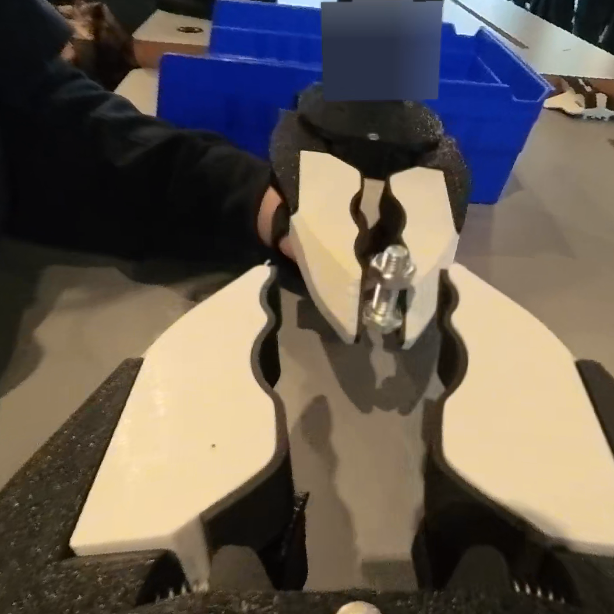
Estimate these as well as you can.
Q1. What distance is the spot at pixel (98, 436) from the camera at?
A1. 8.0 cm.

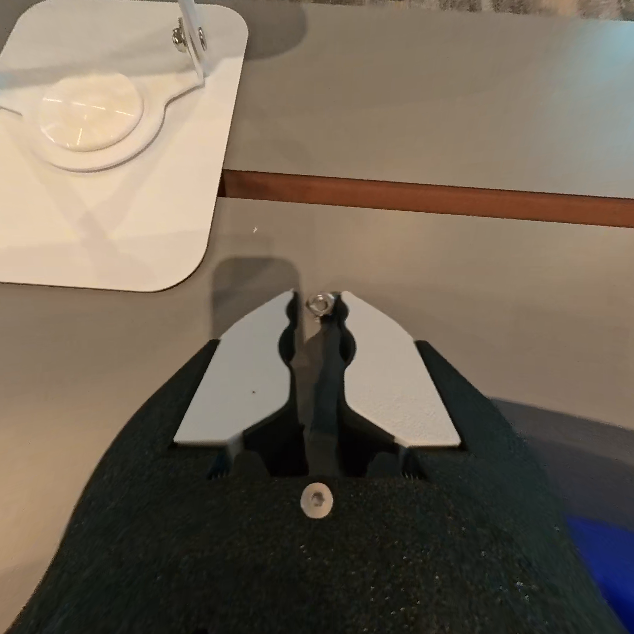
Q2. What distance is the spot at pixel (425, 158) from the camera at?
A2. 17.0 cm.

